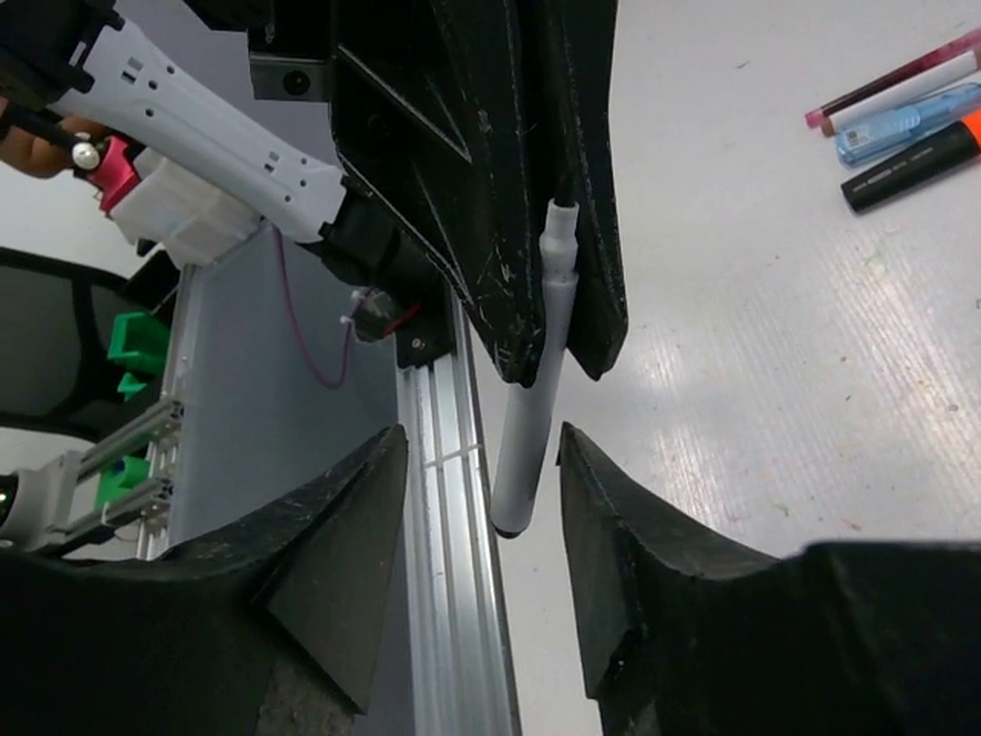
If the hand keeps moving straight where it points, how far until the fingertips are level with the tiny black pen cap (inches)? 10.3 inches
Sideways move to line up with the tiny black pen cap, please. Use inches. right by 11.1 inches
